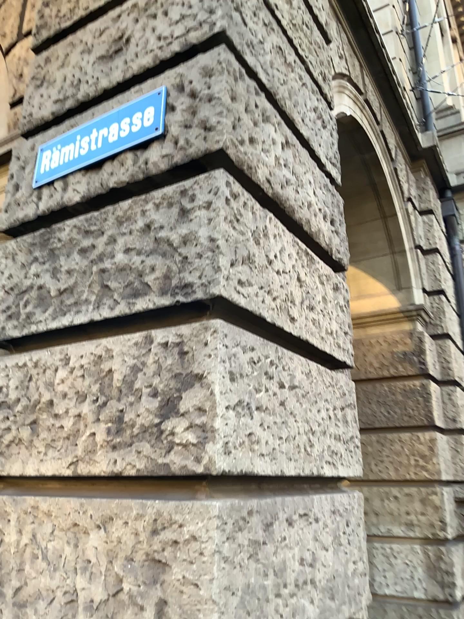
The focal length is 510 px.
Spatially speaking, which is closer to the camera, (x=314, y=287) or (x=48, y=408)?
(x=48, y=408)

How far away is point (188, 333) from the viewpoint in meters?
1.56

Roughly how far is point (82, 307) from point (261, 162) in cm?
85

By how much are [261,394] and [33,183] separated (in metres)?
1.35

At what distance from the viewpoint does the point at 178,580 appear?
133 cm

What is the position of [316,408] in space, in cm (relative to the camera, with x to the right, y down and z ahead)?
(34, 42, 203)

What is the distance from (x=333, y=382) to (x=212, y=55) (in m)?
1.40

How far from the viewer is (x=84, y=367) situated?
1740mm

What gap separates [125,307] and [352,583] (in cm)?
141

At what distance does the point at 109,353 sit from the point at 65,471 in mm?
402

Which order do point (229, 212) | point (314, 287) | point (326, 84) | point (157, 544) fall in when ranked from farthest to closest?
point (326, 84), point (314, 287), point (229, 212), point (157, 544)

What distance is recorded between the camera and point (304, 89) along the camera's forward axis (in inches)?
103

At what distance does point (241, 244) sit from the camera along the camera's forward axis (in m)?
1.70

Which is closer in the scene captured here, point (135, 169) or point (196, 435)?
point (196, 435)

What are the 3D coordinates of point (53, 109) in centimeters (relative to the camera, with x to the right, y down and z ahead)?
(-80, -88, 232)

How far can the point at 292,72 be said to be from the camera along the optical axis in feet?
8.11

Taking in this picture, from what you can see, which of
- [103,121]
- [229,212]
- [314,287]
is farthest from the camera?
[314,287]

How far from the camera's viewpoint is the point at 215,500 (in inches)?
55.3

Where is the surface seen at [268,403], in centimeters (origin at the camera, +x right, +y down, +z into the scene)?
(12, 33, 169)

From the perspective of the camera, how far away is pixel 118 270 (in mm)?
1780

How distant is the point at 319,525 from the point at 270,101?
1.69 meters

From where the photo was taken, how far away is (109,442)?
5.20ft

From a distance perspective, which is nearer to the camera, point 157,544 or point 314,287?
point 157,544
